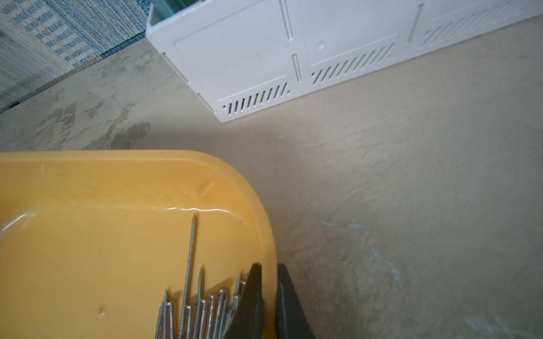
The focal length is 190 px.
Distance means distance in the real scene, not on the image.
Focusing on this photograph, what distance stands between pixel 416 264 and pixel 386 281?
19 millimetres

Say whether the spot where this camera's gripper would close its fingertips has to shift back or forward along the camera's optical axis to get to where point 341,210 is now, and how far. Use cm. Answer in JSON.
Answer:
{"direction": "forward", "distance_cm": 3.3}

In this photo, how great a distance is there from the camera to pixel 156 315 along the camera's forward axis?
0.457 feet

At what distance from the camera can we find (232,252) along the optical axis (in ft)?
0.46

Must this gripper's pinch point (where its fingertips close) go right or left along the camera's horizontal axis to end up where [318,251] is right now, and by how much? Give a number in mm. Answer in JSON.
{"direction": "right", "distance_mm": 32}

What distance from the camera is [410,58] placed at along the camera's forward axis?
0.15m

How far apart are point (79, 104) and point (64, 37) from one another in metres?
0.14

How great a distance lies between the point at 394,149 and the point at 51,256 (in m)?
0.29

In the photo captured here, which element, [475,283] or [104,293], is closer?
[475,283]

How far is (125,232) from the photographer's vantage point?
0.16m

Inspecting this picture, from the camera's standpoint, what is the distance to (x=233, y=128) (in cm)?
18.3

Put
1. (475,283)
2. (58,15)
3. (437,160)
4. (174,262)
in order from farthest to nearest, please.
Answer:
(58,15) > (174,262) > (437,160) > (475,283)

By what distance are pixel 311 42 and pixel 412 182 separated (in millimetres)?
108

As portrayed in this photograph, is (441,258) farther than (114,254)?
No

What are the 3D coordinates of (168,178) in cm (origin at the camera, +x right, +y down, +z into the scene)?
(-6.9, 0.7, 13.2)

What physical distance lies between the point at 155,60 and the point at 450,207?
1.168ft

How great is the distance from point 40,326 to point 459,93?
1.154 ft

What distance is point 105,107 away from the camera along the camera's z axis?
10.86 inches

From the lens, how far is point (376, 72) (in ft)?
0.51

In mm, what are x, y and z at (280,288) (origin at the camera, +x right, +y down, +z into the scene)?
(5, 45, 76)

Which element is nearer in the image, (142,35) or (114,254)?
(114,254)

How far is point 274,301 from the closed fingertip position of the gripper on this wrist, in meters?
0.02

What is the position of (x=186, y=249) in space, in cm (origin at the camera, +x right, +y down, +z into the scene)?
(-6.3, 6.0, 14.8)

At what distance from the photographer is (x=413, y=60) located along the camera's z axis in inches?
5.88

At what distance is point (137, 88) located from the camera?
0.869 feet

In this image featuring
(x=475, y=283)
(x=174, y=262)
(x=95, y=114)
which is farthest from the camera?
(x=95, y=114)

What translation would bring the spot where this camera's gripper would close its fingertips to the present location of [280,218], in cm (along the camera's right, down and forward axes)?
(0.9, -1.6, 4.4)
